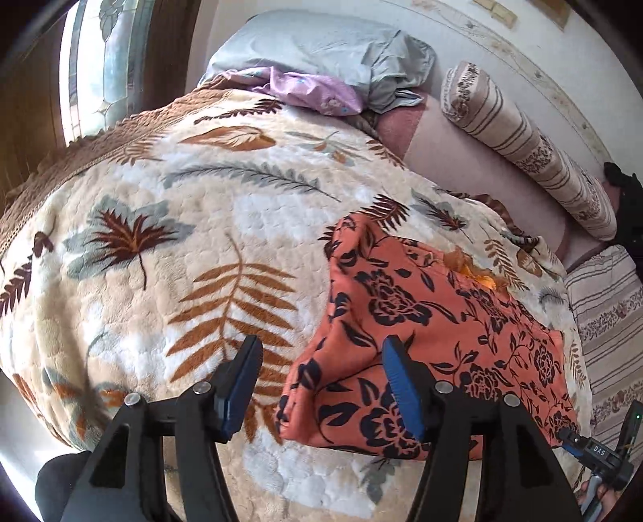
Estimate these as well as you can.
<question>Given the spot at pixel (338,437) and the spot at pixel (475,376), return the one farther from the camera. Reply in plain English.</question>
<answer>Out of the spot at pixel (338,437) and the spot at pixel (475,376), the one further from the camera is the spot at pixel (475,376).</answer>
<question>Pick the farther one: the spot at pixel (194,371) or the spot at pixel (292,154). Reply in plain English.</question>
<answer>Checking the spot at pixel (194,371) against the spot at pixel (292,154), the farther from the camera turns out to be the spot at pixel (292,154).</answer>
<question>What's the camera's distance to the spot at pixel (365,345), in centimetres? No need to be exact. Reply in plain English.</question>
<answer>In camera coordinates, the spot at pixel (365,345) has a depth of 17 centimetres.</answer>
